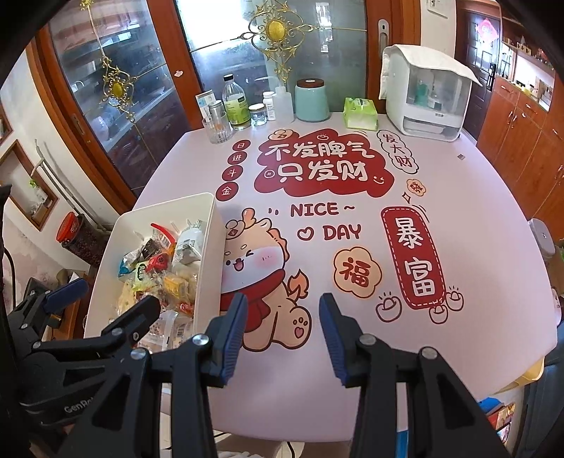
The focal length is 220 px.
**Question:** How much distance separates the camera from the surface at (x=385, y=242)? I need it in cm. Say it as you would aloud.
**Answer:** thirty-four centimetres

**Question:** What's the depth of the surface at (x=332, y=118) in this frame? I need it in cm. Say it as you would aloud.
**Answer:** sixty-one centimetres

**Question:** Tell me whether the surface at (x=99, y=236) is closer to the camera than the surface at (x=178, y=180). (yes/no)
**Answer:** no

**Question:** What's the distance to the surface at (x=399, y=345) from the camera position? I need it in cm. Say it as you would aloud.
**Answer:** twenty-five centimetres

